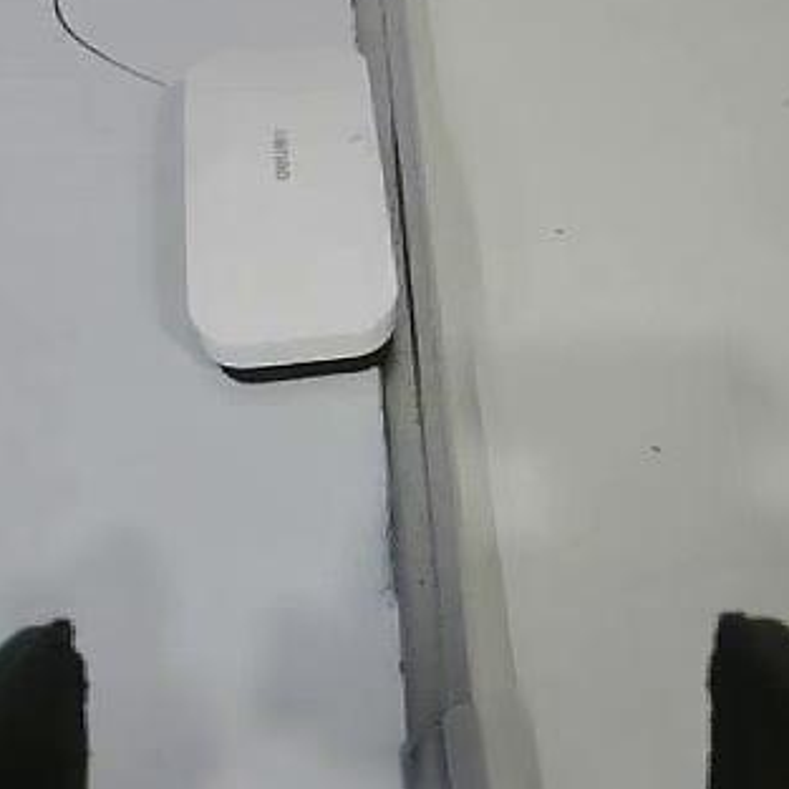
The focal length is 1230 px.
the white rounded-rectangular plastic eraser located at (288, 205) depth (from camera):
39.5 cm.
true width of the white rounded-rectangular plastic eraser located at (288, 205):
6.4 cm.
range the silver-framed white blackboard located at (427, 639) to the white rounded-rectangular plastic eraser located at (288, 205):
15.1 cm.
